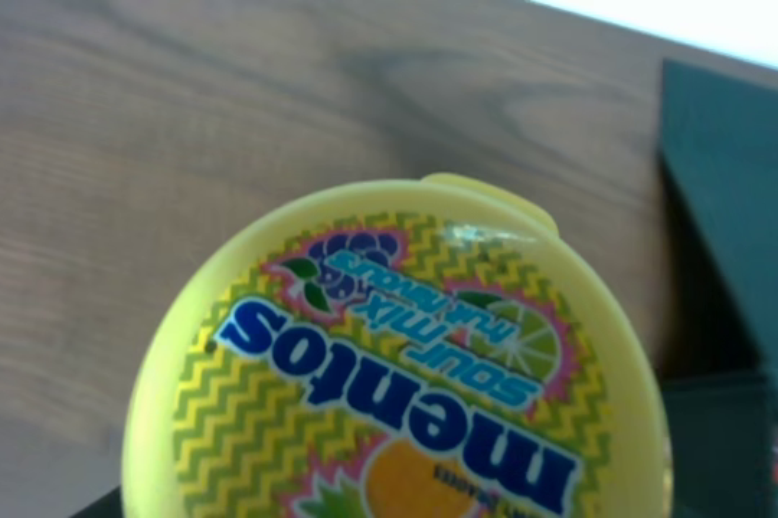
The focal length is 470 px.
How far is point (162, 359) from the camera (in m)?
0.062
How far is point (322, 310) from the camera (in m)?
0.065
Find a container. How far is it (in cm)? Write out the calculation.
Pixel: (396, 373)
Opposite edges: (150, 346), (638, 346)
Apparent size = 638 - 150 = 488 px
Actual size: about 6.7 cm
Distance from the camera = focal length * actual size / apparent size = 470 * 6.7 / 488 = 6.5 cm
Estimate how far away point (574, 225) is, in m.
0.284
